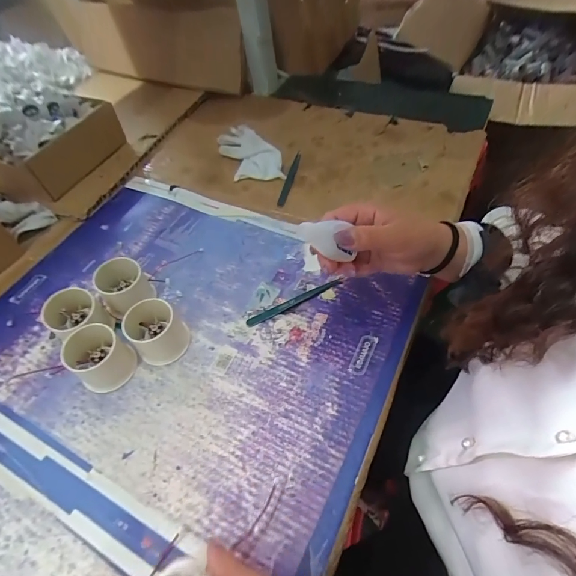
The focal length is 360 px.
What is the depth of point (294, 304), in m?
0.416
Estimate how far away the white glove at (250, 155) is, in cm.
57.8
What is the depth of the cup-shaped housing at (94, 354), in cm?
37.2
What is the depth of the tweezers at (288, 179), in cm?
55.2
